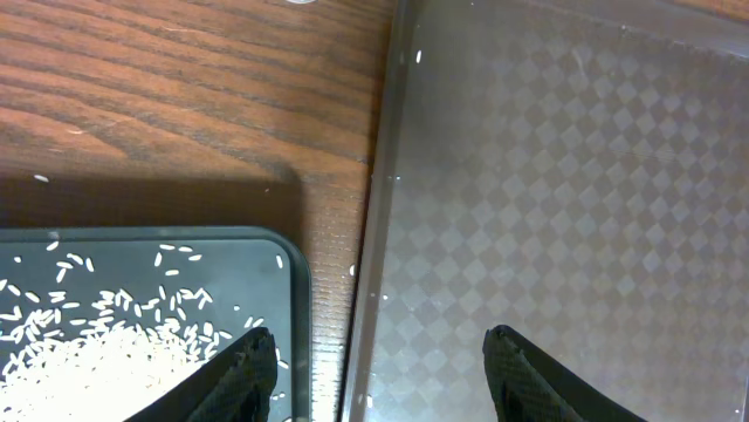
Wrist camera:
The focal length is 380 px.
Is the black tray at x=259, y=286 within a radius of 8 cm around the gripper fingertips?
nope
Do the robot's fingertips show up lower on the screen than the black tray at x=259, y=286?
yep
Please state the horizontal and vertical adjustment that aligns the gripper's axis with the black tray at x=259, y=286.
6.2 cm left and 5.2 cm down
